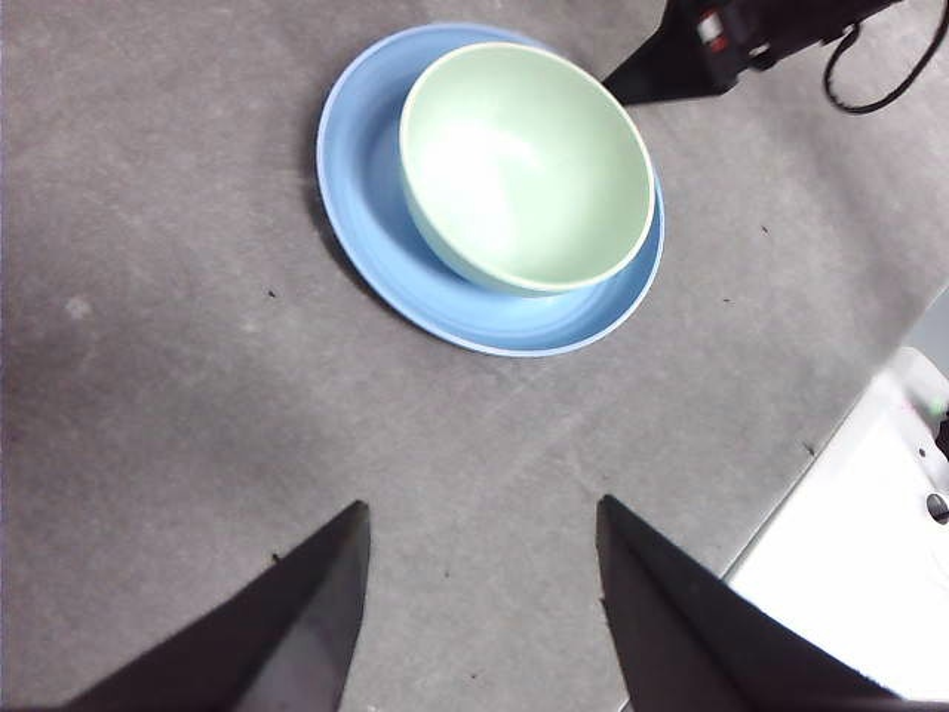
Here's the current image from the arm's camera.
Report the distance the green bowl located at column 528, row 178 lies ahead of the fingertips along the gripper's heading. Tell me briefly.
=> I'd say 32 cm.
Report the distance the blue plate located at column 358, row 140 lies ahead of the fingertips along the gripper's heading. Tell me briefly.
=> I'd say 27 cm.
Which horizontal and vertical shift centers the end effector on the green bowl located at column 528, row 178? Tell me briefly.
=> Move the gripper 3 cm right and 3 cm up.
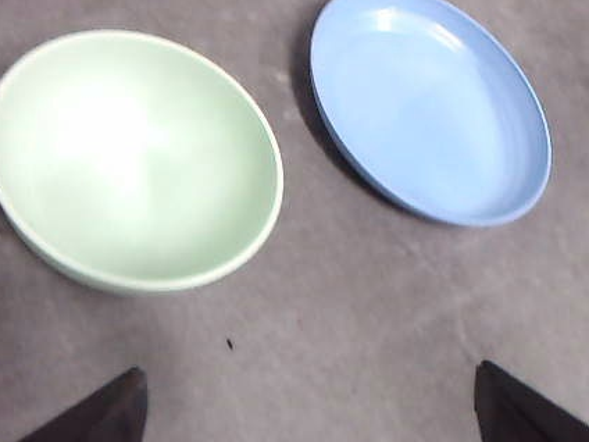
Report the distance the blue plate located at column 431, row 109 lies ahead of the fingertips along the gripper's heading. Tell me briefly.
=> I'd say 37 cm.
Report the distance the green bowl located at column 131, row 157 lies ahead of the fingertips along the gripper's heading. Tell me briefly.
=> I'd say 23 cm.
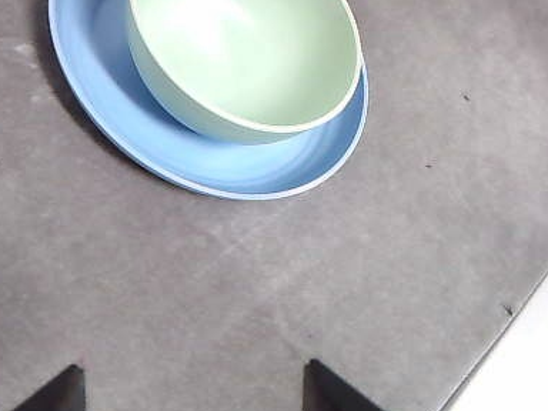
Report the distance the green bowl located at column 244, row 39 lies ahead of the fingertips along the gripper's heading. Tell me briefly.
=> I'd say 33 cm.
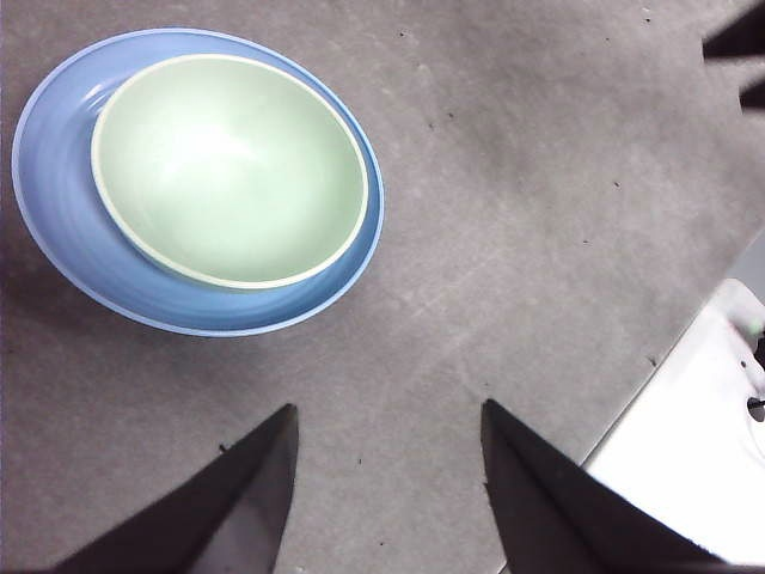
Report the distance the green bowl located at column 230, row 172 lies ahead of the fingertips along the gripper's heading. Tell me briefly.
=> I'd say 24 cm.
